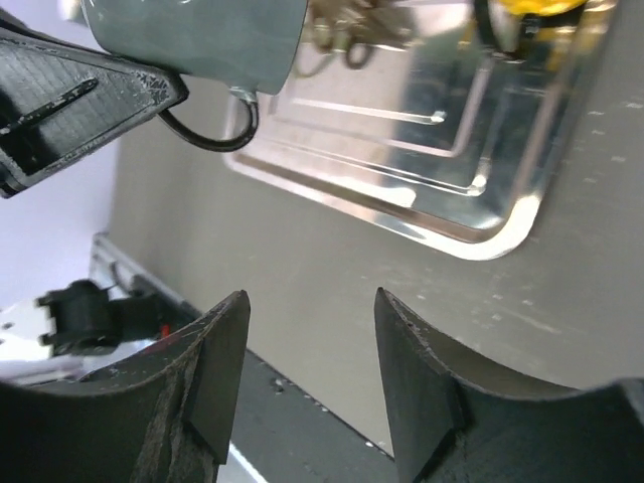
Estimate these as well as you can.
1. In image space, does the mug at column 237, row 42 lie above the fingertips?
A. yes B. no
A
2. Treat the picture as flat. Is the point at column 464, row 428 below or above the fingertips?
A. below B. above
A
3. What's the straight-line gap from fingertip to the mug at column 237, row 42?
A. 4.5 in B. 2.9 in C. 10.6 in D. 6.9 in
A
